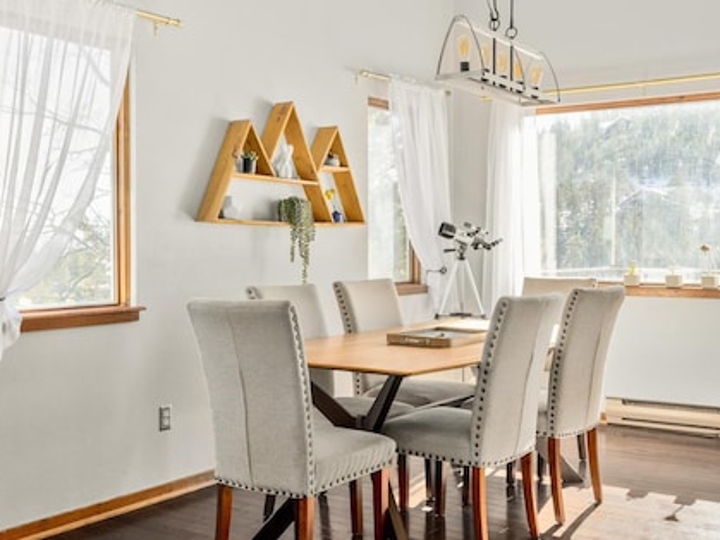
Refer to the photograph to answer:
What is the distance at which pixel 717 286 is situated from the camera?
5.66 meters

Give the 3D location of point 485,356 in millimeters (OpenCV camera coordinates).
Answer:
(455, 314, 3314)

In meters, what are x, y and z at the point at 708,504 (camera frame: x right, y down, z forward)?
(1.58, 1.06, 4.06)

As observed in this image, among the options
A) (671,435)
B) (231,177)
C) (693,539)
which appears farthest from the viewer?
(671,435)

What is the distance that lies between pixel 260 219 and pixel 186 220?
1.81 ft

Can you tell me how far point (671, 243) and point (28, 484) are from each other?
13.6ft

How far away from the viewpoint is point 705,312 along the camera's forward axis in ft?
18.6

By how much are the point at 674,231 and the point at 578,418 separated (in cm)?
239

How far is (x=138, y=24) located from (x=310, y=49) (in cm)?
126

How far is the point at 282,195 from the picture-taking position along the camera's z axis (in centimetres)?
515

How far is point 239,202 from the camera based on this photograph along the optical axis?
4.85 meters

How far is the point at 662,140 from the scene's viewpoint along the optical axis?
5949 mm

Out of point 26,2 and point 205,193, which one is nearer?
point 26,2

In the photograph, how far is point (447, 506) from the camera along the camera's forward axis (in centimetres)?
408

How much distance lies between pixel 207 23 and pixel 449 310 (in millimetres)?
2769

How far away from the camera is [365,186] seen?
5801 mm

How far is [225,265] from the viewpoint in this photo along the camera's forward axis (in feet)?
15.7

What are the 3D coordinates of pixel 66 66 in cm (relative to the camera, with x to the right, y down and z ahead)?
(-119, -82, 384)

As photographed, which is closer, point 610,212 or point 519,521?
point 519,521

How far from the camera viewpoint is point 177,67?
447cm

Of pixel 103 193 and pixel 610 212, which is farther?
pixel 610 212

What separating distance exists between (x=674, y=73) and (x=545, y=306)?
3.06m

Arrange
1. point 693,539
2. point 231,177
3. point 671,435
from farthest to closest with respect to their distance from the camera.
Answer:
point 671,435
point 231,177
point 693,539
